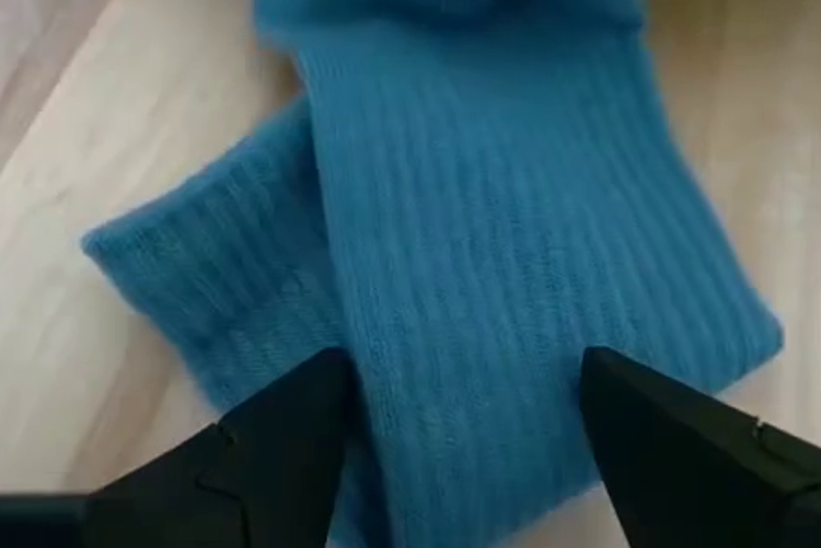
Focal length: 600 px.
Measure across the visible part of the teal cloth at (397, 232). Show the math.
Actual span ≈ 11.2 cm
Edges: (199, 375), (645, 54)
Span in the image = sqrt((645 - 199)^2 + (375 - 54)^2) = 550 px
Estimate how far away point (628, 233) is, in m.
0.12
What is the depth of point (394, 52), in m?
0.12
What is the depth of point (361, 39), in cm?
12.1
